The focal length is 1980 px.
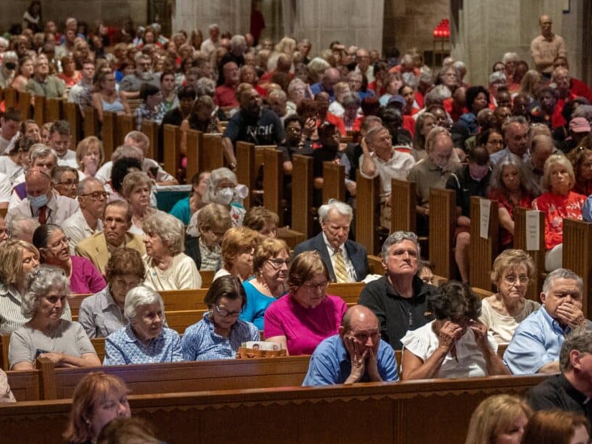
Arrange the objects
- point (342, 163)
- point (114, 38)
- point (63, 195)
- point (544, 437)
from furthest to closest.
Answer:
point (114, 38)
point (342, 163)
point (63, 195)
point (544, 437)

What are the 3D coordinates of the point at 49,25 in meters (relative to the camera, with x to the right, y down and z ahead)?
(-4.04, -3.23, 32.36)

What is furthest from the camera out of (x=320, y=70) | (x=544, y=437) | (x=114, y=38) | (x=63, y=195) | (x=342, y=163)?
(x=114, y=38)

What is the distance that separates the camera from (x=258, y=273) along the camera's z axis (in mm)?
10125

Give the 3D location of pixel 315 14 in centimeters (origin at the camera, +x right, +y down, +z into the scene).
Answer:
(25, -276, 2641)

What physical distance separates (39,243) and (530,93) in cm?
886

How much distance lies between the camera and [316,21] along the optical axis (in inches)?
1040

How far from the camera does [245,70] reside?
2099cm

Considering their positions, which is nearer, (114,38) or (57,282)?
(57,282)

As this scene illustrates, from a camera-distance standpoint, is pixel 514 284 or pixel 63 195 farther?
pixel 63 195

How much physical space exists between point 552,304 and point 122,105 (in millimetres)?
12572

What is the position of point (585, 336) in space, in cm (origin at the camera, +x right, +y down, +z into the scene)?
(106, 42, 737)

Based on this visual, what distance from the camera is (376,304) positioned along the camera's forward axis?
31.2ft

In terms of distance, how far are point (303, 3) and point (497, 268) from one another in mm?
17556

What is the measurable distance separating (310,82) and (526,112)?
5.05 meters

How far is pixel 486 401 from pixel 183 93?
12.5 m

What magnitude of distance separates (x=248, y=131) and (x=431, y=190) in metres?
3.72

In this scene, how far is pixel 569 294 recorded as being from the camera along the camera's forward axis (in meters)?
8.93

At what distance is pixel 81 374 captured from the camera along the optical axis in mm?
8679

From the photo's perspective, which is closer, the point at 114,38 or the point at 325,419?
the point at 325,419

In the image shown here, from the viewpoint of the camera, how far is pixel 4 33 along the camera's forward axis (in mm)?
36405

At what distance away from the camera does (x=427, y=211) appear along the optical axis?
46.2 feet

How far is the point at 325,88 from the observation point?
2119cm
